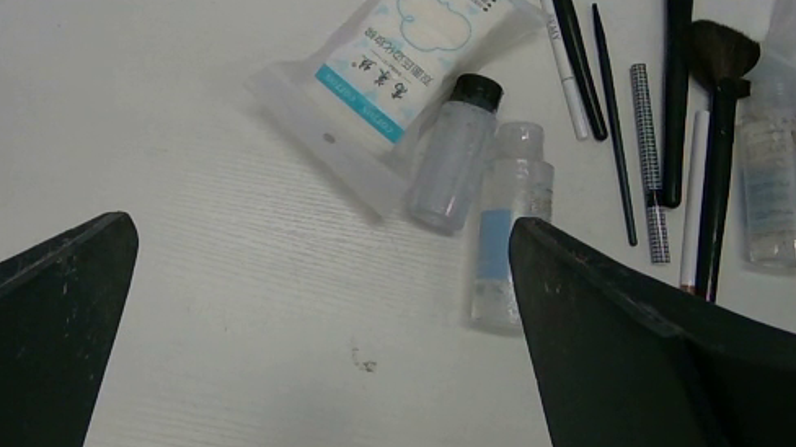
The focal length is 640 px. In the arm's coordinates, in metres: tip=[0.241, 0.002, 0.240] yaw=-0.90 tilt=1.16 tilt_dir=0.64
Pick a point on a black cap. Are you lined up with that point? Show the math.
Black cap: at (473, 88)
Spot straight below the gripper: (313, 291)
Offset right in the image: about 0.091 m
Offset up in the image: about 0.115 m
Image right, in the arm's axes = (cos(yaw), sin(yaw)) = (cos(-0.90), sin(-0.90)) = (0.622, -0.783)
Image up, in the arm's axes = (-sin(yaw), cos(yaw)) = (0.783, 0.622)
Move = offset right * image right + offset up * image up = 0.091 * (0.622, -0.783) + 0.115 * (0.783, 0.622) = (0.147, 0.000) m
Goal = tip + move = (0.241, 0.002) + (0.147, 0.000) = (0.388, 0.002) m
Distance to move = sqrt(0.147^2 + 0.000^2) = 0.147 m
Lined up (within 0.02 m)? 0.147 >= 0.02, so no
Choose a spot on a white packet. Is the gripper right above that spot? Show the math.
White packet: at (358, 100)
Spot straight below the gripper: (313, 291)
Offset right in the image: about 0.023 m
Offset up in the image: about 0.105 m
Image right, in the arm's axes = (cos(yaw), sin(yaw)) = (cos(-0.90), sin(-0.90)) = (0.622, -0.783)
Image up, in the arm's axes = (-sin(yaw), cos(yaw)) = (0.783, 0.622)
Move = offset right * image right + offset up * image up = 0.023 * (0.622, -0.783) + 0.105 * (0.783, 0.622) = (0.097, 0.047) m
Goal = tip + move = (0.241, 0.002) + (0.097, 0.047) = (0.338, 0.049) m
Distance to move = sqrt(0.097^2 + 0.047^2) = 0.108 m
Lined up (within 0.02 m)? 0.108 >= 0.02, so no
